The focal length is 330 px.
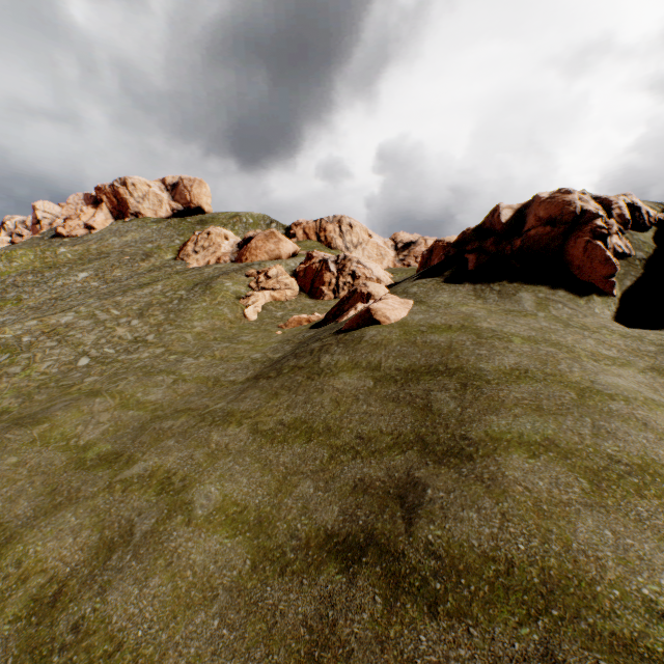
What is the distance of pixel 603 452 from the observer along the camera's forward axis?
7211mm

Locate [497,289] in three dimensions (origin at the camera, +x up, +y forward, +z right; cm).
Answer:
(226, 1784, 889)

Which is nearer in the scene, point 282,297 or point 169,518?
point 169,518

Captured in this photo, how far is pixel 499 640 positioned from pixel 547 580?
3.94ft

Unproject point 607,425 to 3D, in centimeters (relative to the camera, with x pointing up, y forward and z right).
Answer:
(-223, 790, 655)

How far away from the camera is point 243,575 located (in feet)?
22.8

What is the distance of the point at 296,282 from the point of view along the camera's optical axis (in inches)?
1607

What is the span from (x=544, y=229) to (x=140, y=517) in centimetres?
2205

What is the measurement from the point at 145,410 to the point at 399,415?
11.8 m

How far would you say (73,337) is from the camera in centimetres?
2700

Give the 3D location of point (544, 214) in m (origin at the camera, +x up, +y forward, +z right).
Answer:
(6.56, 18.48, 11.81)

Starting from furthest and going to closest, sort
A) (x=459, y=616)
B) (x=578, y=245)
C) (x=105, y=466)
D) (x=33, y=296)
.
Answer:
(x=33, y=296) → (x=578, y=245) → (x=105, y=466) → (x=459, y=616)

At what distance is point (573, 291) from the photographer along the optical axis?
16734 millimetres

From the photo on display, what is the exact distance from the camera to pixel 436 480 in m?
7.38

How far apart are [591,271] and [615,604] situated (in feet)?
55.0

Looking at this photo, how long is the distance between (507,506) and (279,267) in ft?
119

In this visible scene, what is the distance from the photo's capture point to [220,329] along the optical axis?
2873cm

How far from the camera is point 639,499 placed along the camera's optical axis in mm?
6156

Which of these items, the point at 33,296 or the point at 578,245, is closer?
the point at 578,245

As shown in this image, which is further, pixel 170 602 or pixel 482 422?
pixel 482 422

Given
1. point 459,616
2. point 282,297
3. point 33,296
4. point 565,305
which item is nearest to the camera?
point 459,616

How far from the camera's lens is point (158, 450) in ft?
37.6

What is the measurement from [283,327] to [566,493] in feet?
77.3
